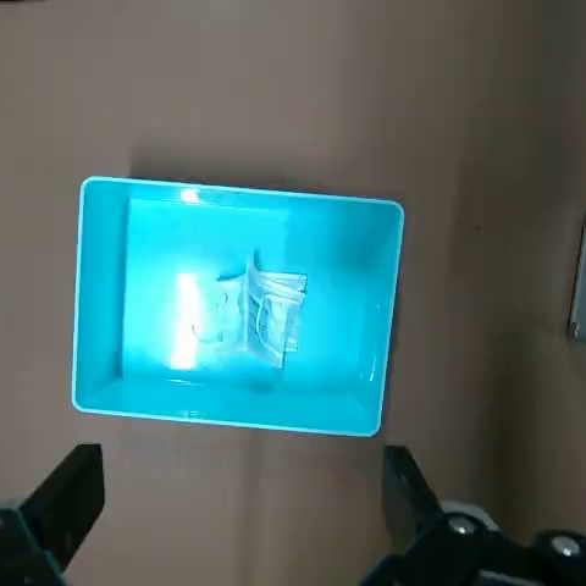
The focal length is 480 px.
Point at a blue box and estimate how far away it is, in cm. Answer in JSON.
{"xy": [155, 238], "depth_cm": 57.4}
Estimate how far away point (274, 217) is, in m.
0.570
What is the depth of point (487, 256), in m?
0.570
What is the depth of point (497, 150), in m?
0.557
